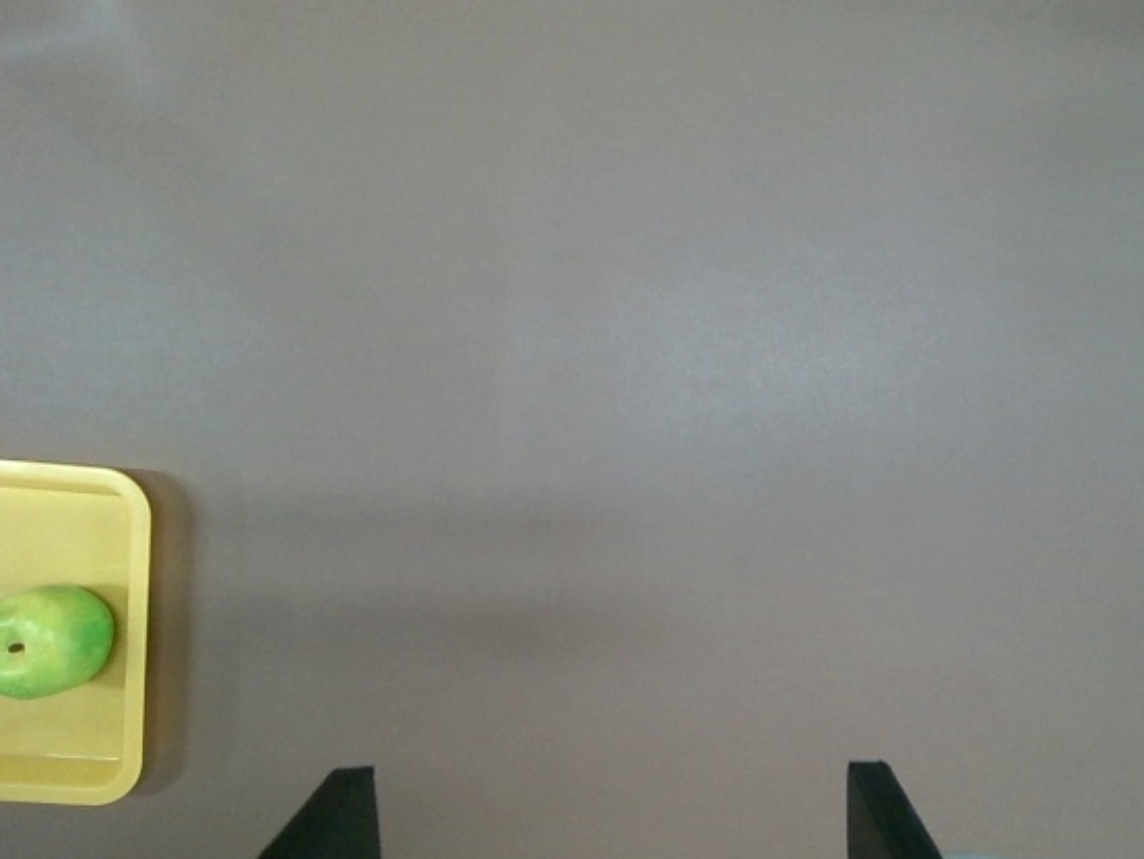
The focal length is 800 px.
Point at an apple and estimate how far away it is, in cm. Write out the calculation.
Position in the image: (52, 637)
Endpoints: (57, 587), (57, 692)
Apparent size = 692 - 587 = 105 px
True size ≈ 7.6 cm
Distance from the camera = focal length × true size / apparent size = 800 × 7.6 / 105 = 57.9 cm
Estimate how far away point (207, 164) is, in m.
0.607
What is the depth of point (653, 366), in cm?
63.4
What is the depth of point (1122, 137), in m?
0.632
